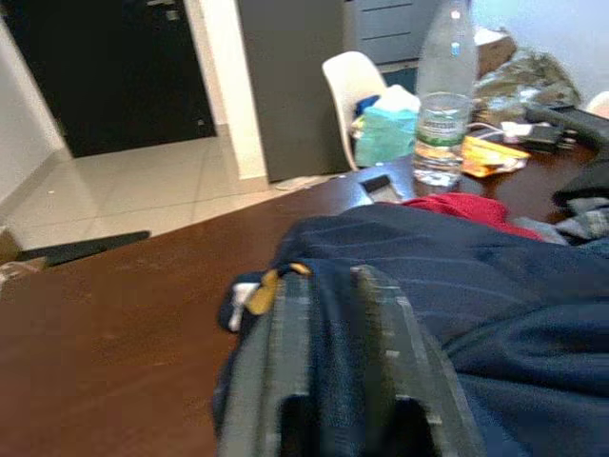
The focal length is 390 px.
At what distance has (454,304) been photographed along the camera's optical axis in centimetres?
13.4

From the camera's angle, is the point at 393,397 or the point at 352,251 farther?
the point at 352,251

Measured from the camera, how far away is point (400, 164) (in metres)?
0.66

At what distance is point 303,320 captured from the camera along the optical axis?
82mm

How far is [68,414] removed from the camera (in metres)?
0.35

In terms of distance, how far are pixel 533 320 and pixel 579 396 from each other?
0.02 m

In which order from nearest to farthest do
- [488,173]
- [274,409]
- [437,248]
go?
[274,409]
[437,248]
[488,173]

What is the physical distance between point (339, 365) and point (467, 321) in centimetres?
6.4

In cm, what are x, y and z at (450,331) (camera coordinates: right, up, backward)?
(5.0, -3.7, -12.4)

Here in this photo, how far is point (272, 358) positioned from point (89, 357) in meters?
0.41

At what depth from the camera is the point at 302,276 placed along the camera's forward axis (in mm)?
106

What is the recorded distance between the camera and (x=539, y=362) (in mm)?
111

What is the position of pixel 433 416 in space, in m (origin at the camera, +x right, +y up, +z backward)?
(0.022, -0.033, -0.062)

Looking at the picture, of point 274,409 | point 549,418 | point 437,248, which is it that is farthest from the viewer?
point 437,248

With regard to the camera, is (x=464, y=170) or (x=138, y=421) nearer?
(x=138, y=421)

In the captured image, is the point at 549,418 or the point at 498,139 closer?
the point at 549,418

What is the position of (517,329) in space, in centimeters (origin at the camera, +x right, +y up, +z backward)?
(6.9, -3.4, -11.7)

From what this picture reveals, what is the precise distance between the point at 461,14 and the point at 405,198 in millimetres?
244

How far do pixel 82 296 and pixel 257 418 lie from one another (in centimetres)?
49.5

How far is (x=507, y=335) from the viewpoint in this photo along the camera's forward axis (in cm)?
11.6

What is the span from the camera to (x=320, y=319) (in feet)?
0.33

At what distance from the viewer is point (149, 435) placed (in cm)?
33.0

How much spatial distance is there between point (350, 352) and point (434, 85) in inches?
19.72
